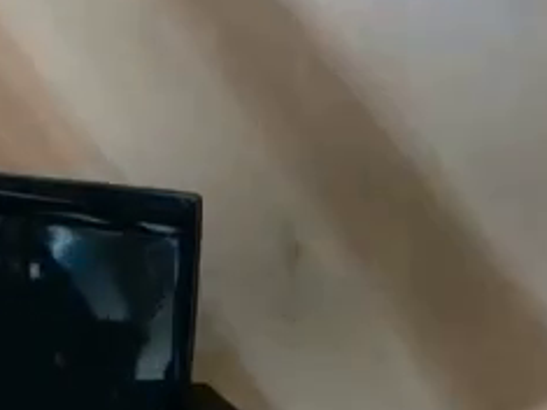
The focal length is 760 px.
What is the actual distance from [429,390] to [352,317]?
0.02m

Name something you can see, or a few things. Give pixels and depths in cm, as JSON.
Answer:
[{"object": "small square plate", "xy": [29, 345], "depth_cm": 11.5}]

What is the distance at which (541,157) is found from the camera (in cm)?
11.5

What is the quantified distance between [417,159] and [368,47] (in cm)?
1.8

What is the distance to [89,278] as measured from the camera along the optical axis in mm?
108

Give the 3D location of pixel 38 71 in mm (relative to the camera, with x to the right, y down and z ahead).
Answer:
(-45, -26, 144)

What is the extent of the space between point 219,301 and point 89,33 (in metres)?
0.06

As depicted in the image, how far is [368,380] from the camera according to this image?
0.408 feet

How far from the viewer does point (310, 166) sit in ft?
0.41

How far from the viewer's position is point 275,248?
129 mm

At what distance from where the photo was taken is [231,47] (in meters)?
0.13

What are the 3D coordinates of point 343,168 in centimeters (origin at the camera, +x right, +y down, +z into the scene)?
(1.0, -0.5, 12.4)

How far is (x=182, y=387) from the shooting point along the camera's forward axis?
100mm

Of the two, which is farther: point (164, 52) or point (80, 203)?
point (164, 52)

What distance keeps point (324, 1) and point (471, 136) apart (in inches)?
1.19

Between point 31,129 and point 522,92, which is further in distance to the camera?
point 31,129

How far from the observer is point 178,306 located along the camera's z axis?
4.02 inches
